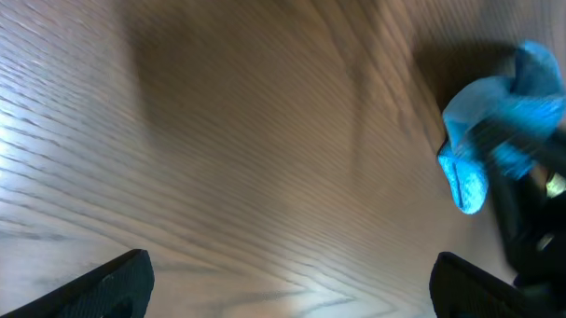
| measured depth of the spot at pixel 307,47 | 0.20 m |
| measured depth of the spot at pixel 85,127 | 0.16 m |
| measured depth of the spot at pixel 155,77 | 0.17 m |
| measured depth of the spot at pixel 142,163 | 0.18 m |
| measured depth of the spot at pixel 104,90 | 0.16 m |
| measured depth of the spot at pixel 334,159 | 0.26 m |
